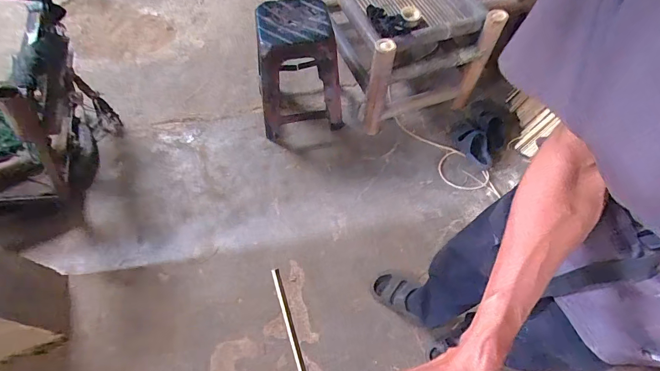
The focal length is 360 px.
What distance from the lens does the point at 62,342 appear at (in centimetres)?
111.1

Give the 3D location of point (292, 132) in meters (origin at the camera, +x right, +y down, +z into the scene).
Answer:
(-0.156, -0.221, 1.490)

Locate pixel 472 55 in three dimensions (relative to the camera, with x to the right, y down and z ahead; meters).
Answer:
(0.531, -0.484, 1.337)

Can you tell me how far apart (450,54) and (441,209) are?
1.850 feet

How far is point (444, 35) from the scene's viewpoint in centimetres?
127.6

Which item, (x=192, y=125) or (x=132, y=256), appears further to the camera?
(x=192, y=125)

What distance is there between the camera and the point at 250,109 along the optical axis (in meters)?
1.613

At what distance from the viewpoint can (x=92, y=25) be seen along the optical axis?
1.927 meters

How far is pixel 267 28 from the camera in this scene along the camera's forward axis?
1216mm

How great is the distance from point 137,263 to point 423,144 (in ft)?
3.866

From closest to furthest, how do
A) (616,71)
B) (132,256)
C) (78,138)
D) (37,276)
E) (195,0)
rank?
1. (616,71)
2. (37,276)
3. (132,256)
4. (78,138)
5. (195,0)

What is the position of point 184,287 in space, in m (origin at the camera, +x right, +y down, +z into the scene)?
(-0.487, 0.341, 1.218)

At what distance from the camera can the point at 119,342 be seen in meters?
1.101

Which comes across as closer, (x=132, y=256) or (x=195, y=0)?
(x=132, y=256)

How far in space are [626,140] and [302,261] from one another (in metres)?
1.122

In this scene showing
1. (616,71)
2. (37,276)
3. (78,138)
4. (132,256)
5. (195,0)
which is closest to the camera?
(616,71)

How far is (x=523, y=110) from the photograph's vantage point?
5.034ft

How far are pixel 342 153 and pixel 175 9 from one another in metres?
1.355

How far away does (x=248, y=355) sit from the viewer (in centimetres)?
112.8

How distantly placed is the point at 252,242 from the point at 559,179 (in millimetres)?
1091

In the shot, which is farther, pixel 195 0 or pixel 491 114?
pixel 195 0

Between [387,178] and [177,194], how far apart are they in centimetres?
82.4

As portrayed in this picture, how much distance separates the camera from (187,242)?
1.324m
